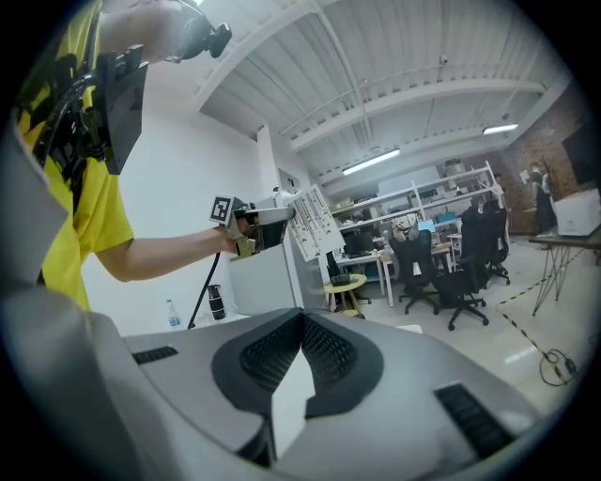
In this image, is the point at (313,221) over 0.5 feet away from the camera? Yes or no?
Yes
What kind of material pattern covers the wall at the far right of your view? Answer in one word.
Brick
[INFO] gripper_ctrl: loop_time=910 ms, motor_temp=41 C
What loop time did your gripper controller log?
910 ms
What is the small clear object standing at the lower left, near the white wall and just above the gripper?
A plastic bottle
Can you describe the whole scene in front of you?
You are looking into a bright, white-walled workspace with a ribbed ceiling, desks, shelves and black office chairs. On the left, a person in a yellow shirt wearing dark gear holds out a handheld device, and another person stands in the background at the right. Your gripper's jaws fill the bottom of the view.
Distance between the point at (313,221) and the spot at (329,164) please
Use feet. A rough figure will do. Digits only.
11
